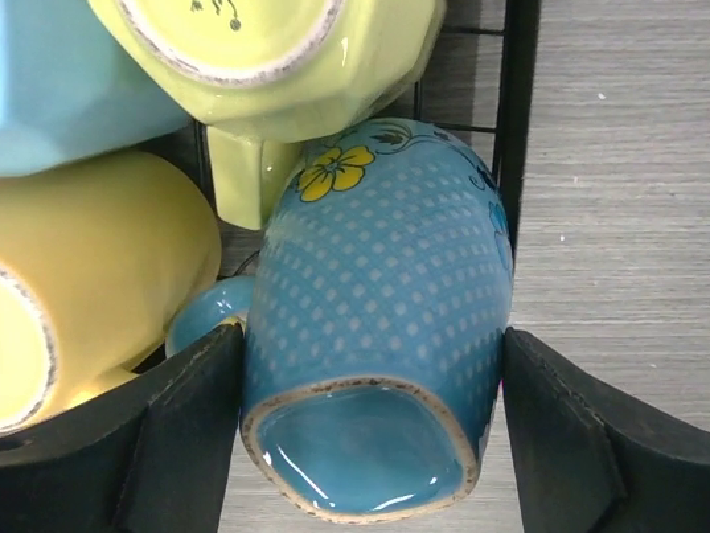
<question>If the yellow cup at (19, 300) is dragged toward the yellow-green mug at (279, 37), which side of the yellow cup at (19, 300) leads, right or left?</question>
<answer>right</answer>
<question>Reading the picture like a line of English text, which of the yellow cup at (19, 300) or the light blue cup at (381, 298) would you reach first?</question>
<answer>the yellow cup</answer>
